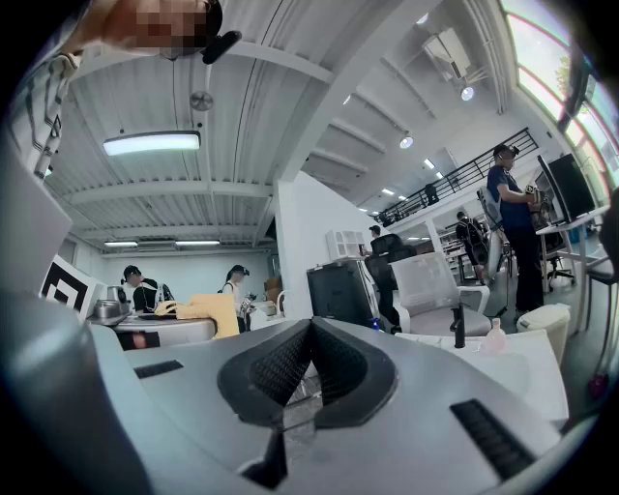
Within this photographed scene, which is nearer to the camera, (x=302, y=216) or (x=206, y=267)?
(x=302, y=216)

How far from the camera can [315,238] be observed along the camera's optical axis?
3.013 m

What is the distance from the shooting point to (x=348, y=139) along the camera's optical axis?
494.7 cm

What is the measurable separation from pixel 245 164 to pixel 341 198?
8.875ft

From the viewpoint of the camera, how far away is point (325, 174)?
20.274ft

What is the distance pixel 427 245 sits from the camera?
516.2 centimetres

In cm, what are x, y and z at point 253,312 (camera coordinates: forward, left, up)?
(156.6, 65.3, -76.2)

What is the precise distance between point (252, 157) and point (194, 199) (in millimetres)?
1510

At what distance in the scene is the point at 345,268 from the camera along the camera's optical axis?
1516mm

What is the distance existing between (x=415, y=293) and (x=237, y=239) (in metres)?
4.269

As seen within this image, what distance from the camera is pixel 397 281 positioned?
1.001m

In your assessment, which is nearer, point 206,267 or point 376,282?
point 376,282

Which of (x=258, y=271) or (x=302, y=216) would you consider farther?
(x=258, y=271)

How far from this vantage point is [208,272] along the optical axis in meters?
3.643

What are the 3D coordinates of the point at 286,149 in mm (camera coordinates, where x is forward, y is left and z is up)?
(1688, 302, 1271)

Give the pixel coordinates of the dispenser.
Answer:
(495, 336)

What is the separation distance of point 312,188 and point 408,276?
3.049m

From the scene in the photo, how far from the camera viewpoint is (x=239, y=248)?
4.223 metres
